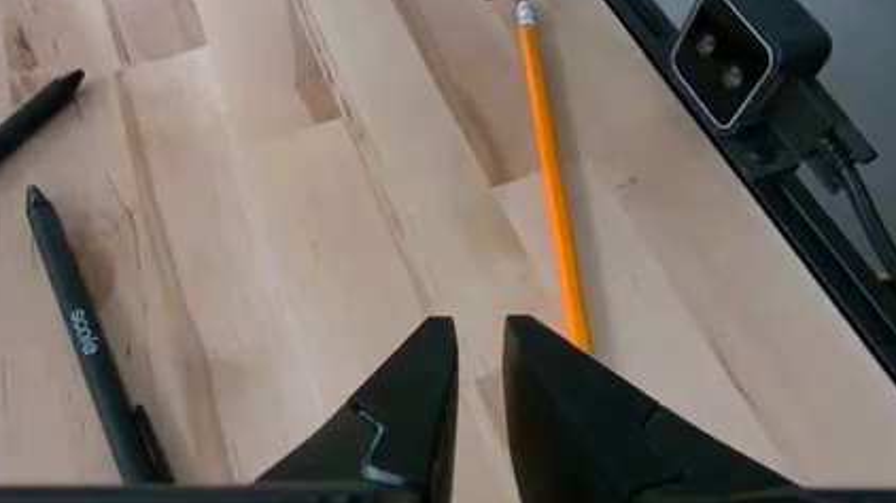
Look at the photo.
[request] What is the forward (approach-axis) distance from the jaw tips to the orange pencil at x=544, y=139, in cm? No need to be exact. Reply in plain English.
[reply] Depth-wise, along the approach, the orange pencil at x=544, y=139 lies in front of the fingers by 18 centimeters.
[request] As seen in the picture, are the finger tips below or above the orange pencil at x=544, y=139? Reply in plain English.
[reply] The finger tips appear below the orange pencil at x=544, y=139 in the picture.
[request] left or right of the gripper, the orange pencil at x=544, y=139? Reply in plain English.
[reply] Relative to the gripper, the orange pencil at x=544, y=139 is on the right.
